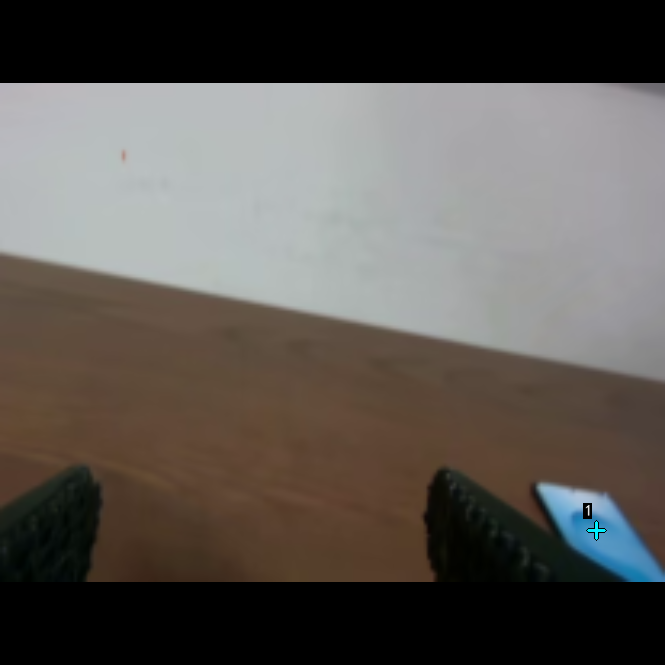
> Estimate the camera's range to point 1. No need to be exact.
38 centimeters
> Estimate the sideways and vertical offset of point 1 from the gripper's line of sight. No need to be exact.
Right by 28 centimeters, down by 25 centimeters
